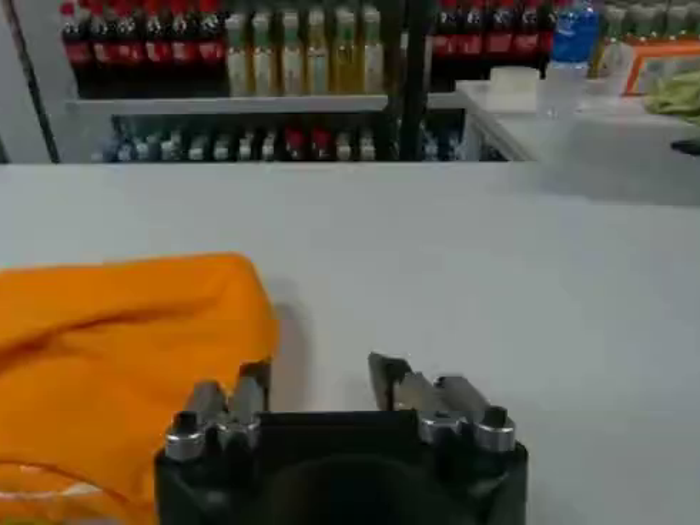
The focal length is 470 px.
Operator: How much distance separates the camera from the surface at 690,263? No need to be exact.
Robot: 0.43 m
Operator: How much distance separates the camera from the surface at 257,173? No need to be exact.
Robot: 0.60 m
Operator: How much distance separates the camera from the surface at 63,474? No need to be exact.
Robot: 0.22 m
Operator: How much distance separates the camera from the surface at 653,348? No need to be exact.
Robot: 0.33 m
Operator: How much distance separates the camera from the surface at 71,344? No need to be exact.
Robot: 0.29 m
Operator: How much distance separates the camera from the surface at 532,397? No need to be exact.
Robot: 0.29 m
Operator: Estimate the distance from the camera to the surface at 352,156. No need to be exact.
Robot: 1.40 m
